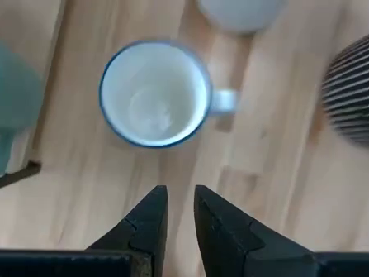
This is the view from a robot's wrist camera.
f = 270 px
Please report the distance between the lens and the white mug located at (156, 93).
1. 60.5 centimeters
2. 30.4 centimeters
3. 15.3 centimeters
2.
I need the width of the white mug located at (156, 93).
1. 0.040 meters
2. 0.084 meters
2.
